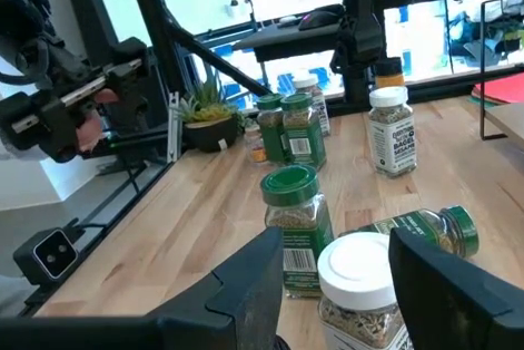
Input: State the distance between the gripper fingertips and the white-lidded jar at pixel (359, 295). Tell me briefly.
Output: Measured at the fingertips, my distance to the white-lidded jar at pixel (359, 295) is 0.063 m.
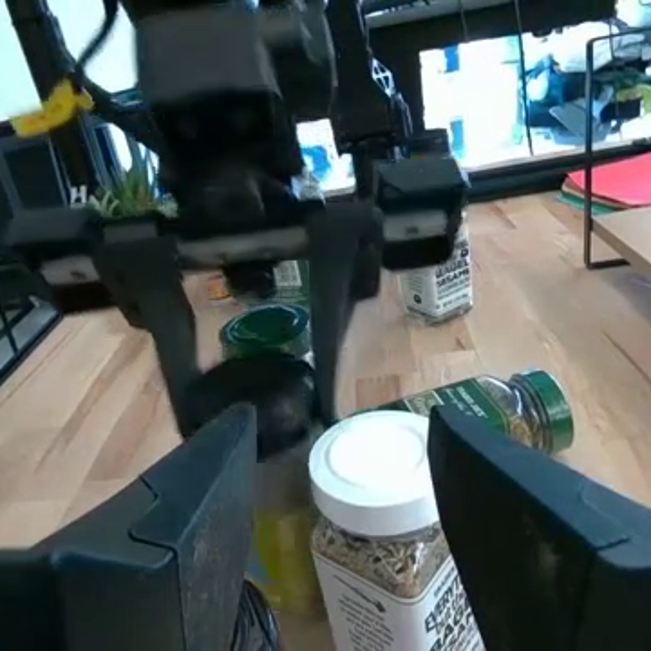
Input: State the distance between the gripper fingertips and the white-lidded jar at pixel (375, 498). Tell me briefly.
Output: Measured at the fingertips, my distance to the white-lidded jar at pixel (375, 498) is 0.063 m.
